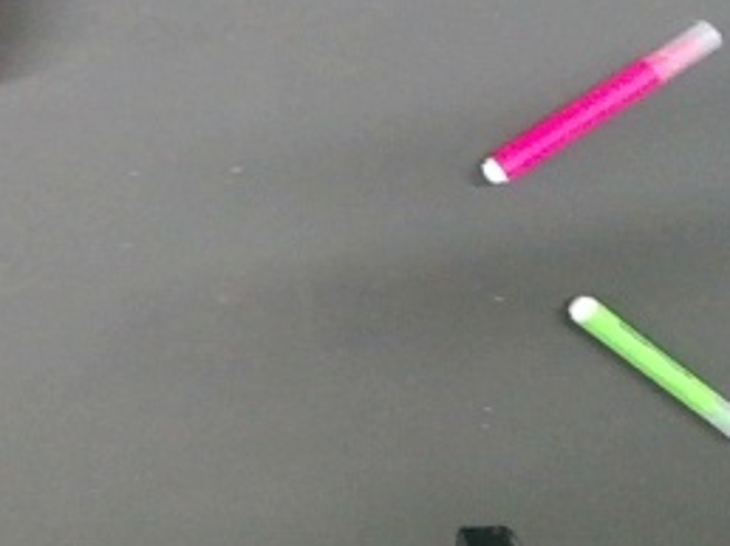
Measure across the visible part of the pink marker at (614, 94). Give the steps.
Real span ≈ 13.6 cm
Opposite edges: (485, 176), (715, 32)
Span in the image = sqrt((715 - 485)^2 + (176 - 32)^2) = 271 px
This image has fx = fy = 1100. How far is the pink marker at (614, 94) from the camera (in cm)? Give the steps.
Distance = focal length * real span / span in the image = 1100 * 13.6 / 271 = 55.2 cm
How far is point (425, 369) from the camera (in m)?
0.60
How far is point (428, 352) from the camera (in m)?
0.60
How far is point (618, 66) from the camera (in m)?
0.56
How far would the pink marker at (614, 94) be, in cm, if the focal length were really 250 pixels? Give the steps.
Distance = focal length * real span / span in the image = 250 * 13.6 / 271 = 12.5 cm
